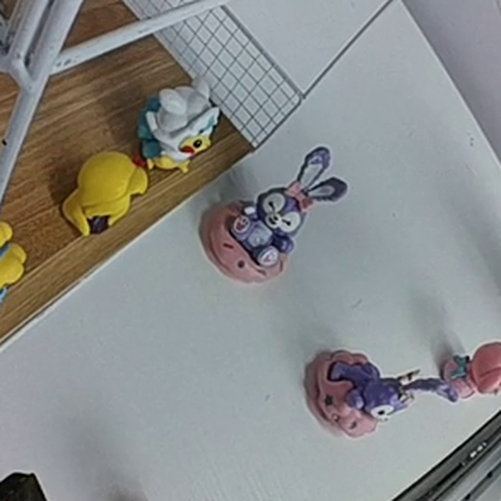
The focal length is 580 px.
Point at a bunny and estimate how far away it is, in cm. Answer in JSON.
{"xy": [271, 226], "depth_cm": 40.2}
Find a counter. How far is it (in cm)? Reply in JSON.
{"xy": [159, 380], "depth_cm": 33.5}
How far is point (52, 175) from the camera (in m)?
0.34
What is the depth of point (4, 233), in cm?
25.3
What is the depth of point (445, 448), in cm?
44.4
